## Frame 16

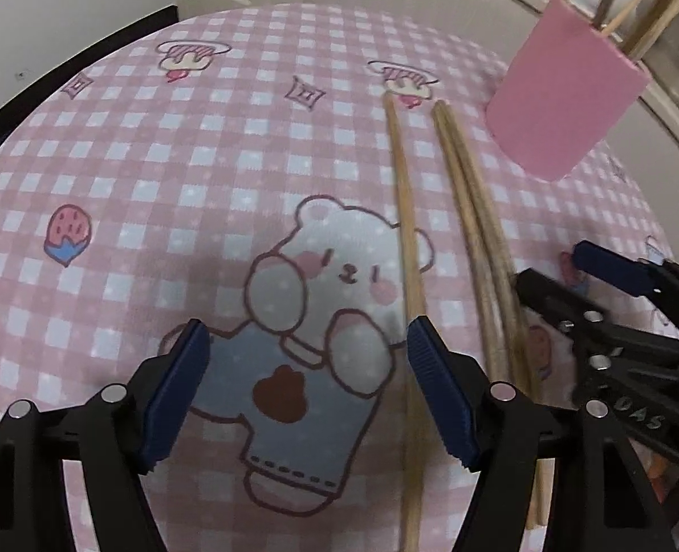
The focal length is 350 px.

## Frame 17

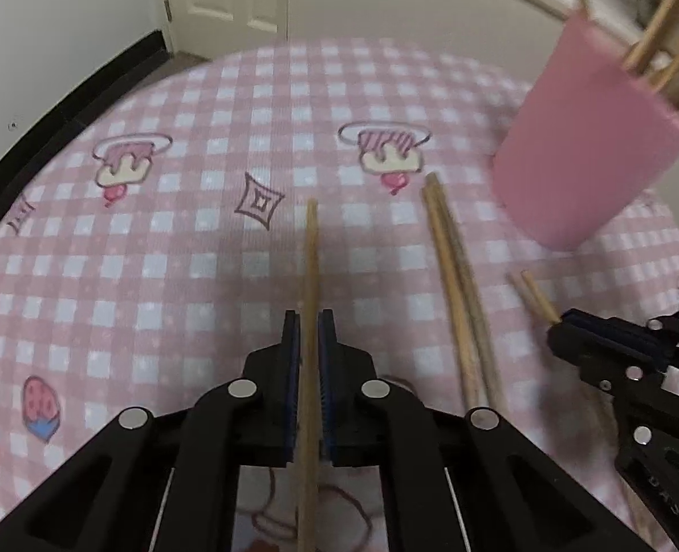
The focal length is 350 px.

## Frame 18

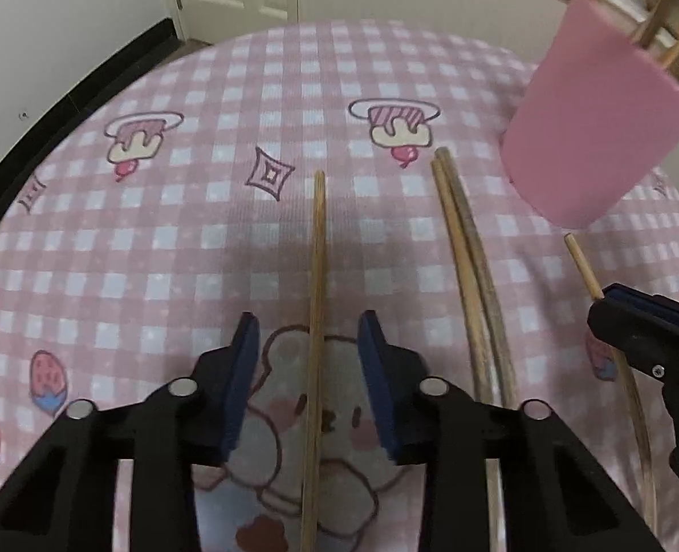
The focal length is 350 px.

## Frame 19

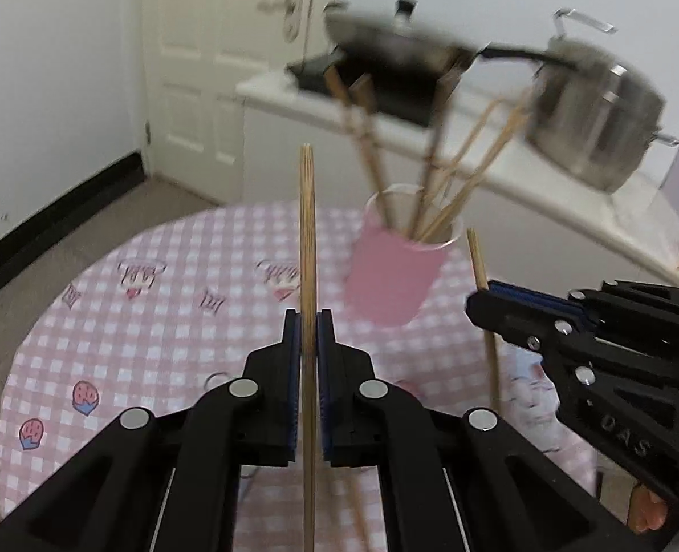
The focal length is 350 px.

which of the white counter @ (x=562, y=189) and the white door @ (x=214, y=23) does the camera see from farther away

The white door

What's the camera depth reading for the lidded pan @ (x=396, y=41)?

Roughly 47.7 cm

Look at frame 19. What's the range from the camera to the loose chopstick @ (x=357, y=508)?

Roughly 21.6 cm

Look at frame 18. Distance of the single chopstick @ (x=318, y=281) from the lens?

Roughly 14.6 cm

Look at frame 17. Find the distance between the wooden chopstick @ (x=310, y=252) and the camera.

Roughly 15.6 cm

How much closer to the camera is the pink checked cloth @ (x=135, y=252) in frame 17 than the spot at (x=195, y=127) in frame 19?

112.3 cm

